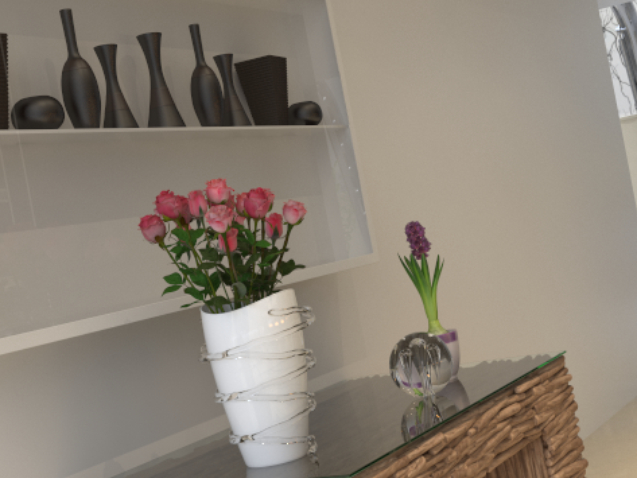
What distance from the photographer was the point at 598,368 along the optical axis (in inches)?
247

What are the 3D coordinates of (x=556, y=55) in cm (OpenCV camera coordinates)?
(132, -102, 653)

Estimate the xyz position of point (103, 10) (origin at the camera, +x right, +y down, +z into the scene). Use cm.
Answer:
(-52, -56, 294)

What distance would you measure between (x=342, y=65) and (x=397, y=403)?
4.19 feet

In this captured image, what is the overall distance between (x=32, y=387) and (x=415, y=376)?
3.21 ft

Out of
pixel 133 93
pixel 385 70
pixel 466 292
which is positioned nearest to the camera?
pixel 133 93

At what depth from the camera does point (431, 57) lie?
5.03 metres

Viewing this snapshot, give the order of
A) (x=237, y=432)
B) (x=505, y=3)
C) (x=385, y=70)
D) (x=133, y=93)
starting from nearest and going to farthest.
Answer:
(x=237, y=432), (x=133, y=93), (x=385, y=70), (x=505, y=3)

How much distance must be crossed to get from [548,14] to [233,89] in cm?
359

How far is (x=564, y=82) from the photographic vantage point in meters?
6.57

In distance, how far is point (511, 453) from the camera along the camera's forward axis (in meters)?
3.15

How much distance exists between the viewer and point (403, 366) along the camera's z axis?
3.17 m

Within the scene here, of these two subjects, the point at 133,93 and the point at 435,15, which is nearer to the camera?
the point at 133,93

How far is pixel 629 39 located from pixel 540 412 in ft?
32.0

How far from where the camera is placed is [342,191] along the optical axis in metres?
3.82

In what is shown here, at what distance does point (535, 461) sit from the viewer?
3.40 metres

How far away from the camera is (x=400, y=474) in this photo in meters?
2.58

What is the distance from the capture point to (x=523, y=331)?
542 centimetres

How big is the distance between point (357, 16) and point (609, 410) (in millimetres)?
2888

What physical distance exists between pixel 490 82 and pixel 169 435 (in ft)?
9.76

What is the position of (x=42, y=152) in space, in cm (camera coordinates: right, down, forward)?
(-61, -19, 269)

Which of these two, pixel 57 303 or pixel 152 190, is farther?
pixel 152 190

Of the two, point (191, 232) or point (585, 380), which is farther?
point (585, 380)
